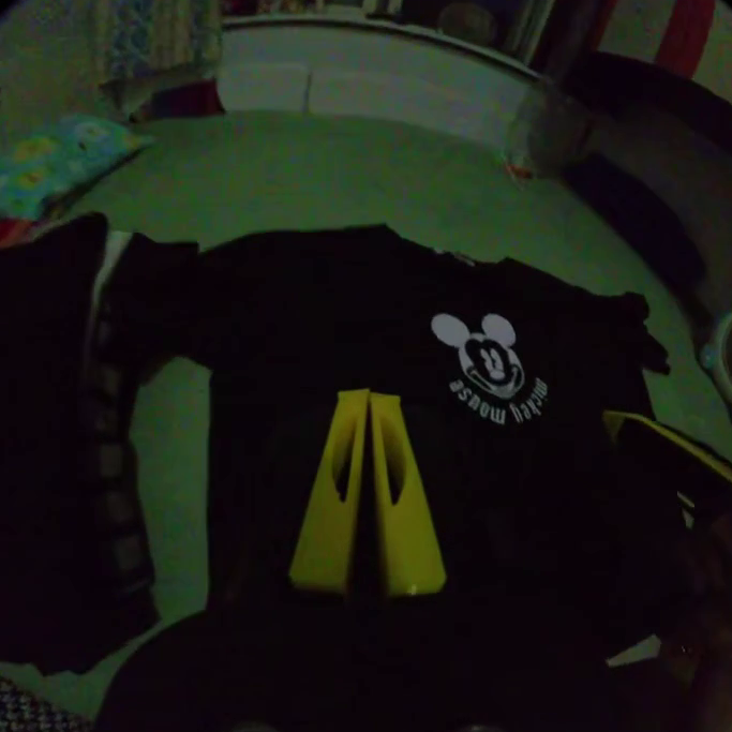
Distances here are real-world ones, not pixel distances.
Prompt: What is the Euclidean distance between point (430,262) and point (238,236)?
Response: 33.0cm.

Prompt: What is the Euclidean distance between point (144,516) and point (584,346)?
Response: 67.5cm.

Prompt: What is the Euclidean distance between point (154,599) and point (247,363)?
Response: 27.5cm.

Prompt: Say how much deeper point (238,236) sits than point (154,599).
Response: 29.1cm.

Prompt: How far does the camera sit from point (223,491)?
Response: 25.7cm.

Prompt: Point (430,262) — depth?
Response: 48.1cm.

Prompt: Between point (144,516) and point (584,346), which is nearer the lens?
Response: Point (144,516).

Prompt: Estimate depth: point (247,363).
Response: 33.4cm.

